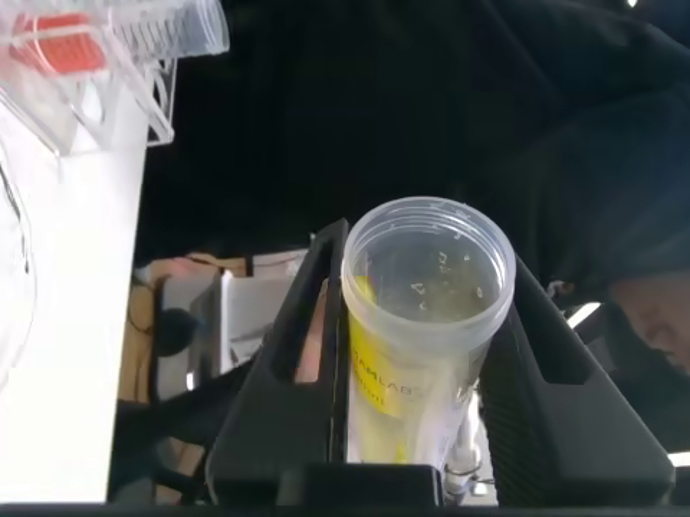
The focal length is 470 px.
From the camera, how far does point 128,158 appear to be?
394mm

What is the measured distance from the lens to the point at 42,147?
287 mm

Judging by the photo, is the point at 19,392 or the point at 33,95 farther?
the point at 33,95

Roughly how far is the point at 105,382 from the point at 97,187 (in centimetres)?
13.6

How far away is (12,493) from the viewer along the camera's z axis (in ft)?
0.743

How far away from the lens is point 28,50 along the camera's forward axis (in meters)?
0.249

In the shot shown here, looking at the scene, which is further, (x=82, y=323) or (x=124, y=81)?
(x=82, y=323)

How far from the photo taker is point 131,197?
38.7cm

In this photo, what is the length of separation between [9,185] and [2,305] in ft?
0.209

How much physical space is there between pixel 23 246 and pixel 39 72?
0.304 feet

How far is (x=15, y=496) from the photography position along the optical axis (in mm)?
228

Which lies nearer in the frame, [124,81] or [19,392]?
[19,392]

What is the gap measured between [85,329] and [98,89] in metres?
0.166

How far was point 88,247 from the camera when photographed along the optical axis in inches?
12.54

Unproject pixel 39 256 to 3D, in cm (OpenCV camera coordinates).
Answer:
(-17.1, -0.1, 27.0)

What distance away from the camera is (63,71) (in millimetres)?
257

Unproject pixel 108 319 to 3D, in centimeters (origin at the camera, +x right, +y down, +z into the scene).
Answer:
(-16.2, 4.2, 32.9)
